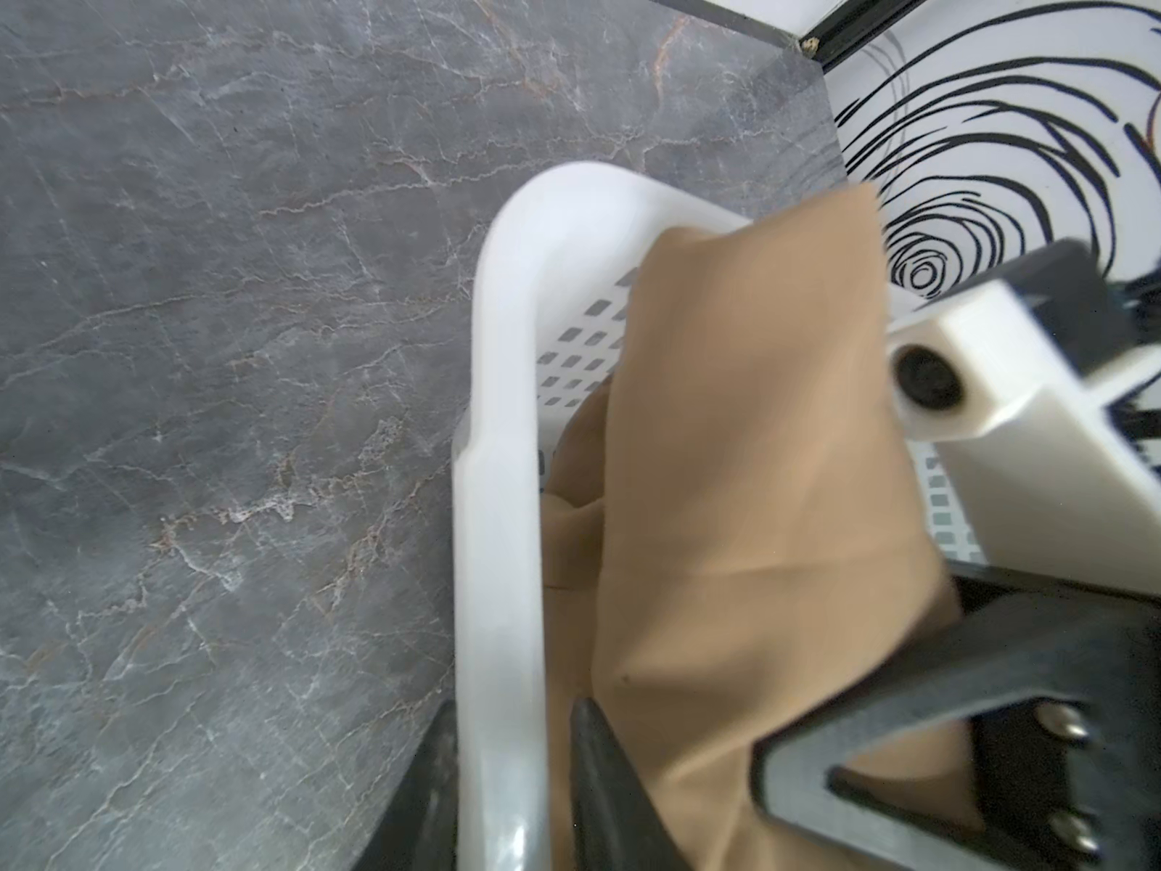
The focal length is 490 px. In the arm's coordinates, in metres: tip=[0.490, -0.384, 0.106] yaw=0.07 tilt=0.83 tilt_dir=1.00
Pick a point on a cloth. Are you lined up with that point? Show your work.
Cloth: pixel (741, 557)
Going straight down, the gripper lands at: (374, 630)
Error right in the image ≈ 0.028 m
Error up in the image ≈ 0.028 m
Image right, in the arm's axes = (cos(yaw), sin(yaw)) = (cos(0.07), sin(0.07)) = (0.998, 0.070)
Image up, in the arm's axes = (-sin(yaw), cos(yaw)) = (-0.070, 0.998)
Move = error right × image right + error up × image up = 0.028 × (0.998, 0.070) + 0.028 × (-0.070, 0.998) = (0.026, 0.030) m
Goal = tip + move = (0.490, -0.384) + (0.026, 0.030) = (0.516, -0.354) m
Length of the move = √(0.026² + 0.030²) = 0.040 m
Lined up (within 0.02 m)? 0.040 ≥ 0.02, so no
